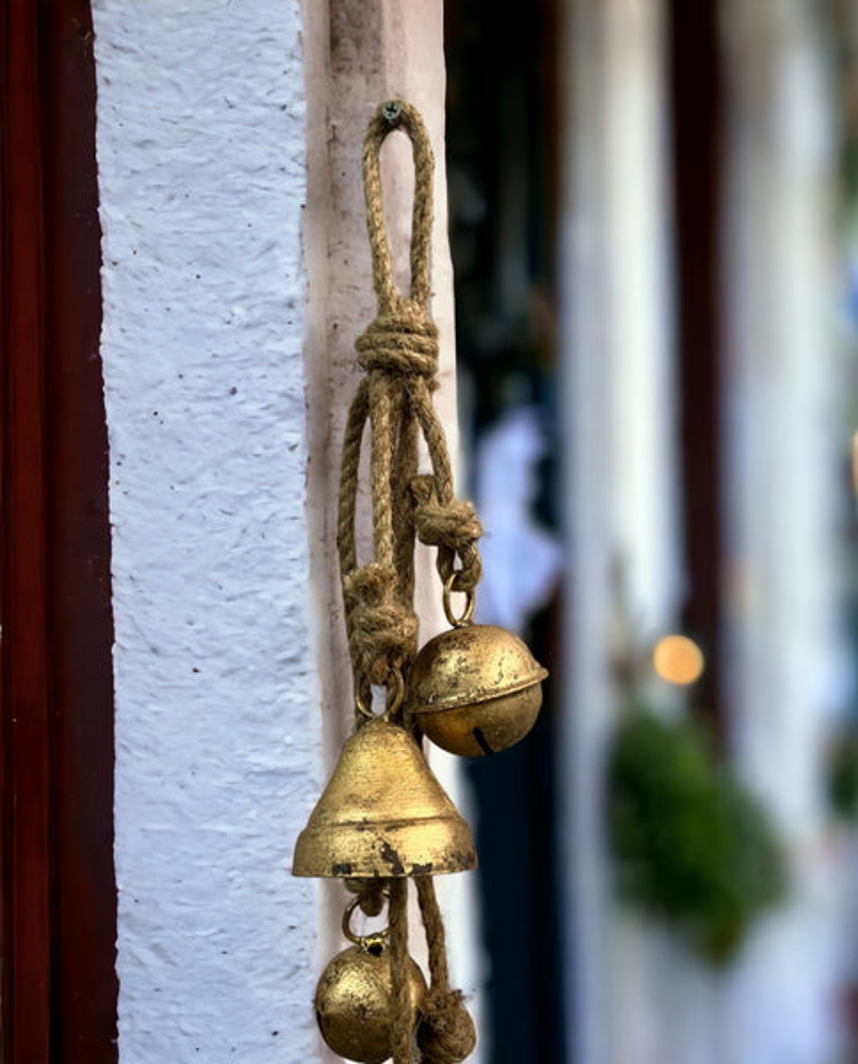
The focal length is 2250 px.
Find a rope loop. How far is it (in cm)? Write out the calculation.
Position in the image: (421, 204)
Endpoints: (396, 100), (396, 305)
Size in the image = 305 − 100 = 205 px
Actual size ≈ 9.1 cm
Distance from the camera = focal length × actual size / size in the image = 2250 × 9.1 / 205 = 99.9 cm
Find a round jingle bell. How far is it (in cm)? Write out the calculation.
Position in the image: (474, 687)
Endpoints: (449, 582), (486, 752)
Size in the image = √((486 − 449)² + (752 − 582)²) = 174 px
Actual size ≈ 7.5 cm
Distance from the camera = focal length × actual size / size in the image = 2250 × 7.5 / 174 = 97.0 cm
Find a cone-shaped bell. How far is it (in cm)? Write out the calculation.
Position in the image: (383, 814)
Endpoints: (311, 814), (461, 818)
Size in the image = √((461 − 311)² + (818 − 814)²) = 150 px
Actual size ≈ 6.3 cm
Distance from the camera = focal length × actual size / size in the image = 2250 × 6.3 / 150 = 94.5 cm
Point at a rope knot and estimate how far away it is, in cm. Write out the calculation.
Position in the image: (378, 623)
Endpoints: (367, 566), (387, 680)
Size in the image = √((387 − 367)² + (680 − 566)²) = 116 px
Actual size ≈ 4.9 cm
Distance from the camera = focal length × actual size / size in the image = 2250 × 4.9 / 116 = 95.0 cm
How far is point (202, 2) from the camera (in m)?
1.045
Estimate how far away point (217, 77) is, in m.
1.042
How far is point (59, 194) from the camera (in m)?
1.096
